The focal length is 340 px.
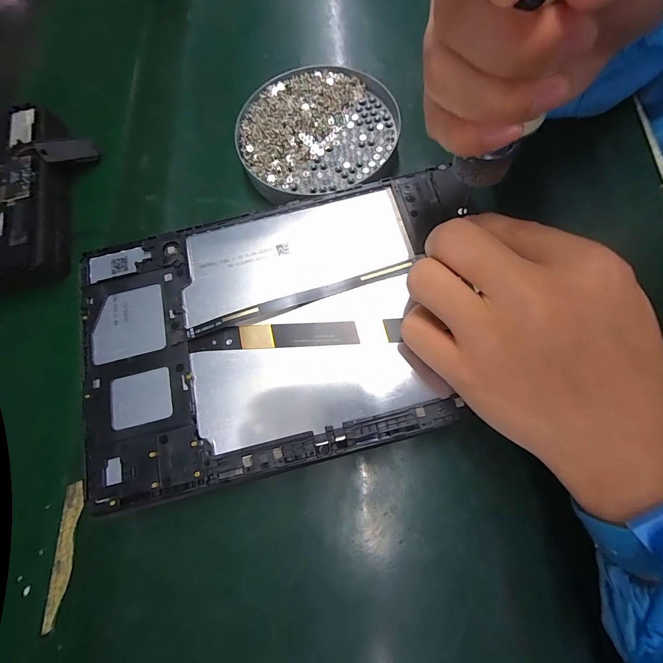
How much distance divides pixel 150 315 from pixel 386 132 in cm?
20.0

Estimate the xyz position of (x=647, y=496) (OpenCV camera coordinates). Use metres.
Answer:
(0.109, 0.057, 0.116)

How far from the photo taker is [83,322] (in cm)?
19.3

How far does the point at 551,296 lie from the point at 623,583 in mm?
109

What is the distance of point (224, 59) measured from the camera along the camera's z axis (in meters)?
0.288

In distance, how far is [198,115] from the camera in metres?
0.273

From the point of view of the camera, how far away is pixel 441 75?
0.116 m

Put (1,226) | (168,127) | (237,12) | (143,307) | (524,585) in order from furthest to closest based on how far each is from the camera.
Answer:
(237,12) > (168,127) > (1,226) > (143,307) > (524,585)

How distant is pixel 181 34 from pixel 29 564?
41.2 centimetres

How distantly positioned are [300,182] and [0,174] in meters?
0.213

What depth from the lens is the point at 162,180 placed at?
253 mm

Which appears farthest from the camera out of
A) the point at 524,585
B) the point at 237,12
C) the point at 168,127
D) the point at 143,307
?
the point at 237,12

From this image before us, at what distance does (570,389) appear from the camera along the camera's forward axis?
125 millimetres

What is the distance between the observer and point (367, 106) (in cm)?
24.7

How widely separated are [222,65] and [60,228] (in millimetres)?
188

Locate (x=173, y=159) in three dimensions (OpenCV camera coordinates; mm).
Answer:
(-122, -133, 260)

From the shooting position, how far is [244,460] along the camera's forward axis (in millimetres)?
166

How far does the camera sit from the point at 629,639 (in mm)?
117

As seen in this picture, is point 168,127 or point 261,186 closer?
point 261,186

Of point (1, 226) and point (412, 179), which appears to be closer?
point (412, 179)

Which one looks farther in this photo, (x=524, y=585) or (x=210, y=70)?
(x=210, y=70)

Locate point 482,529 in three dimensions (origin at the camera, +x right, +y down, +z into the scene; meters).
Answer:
(0.080, 0.105, 0.179)

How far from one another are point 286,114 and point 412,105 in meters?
0.099
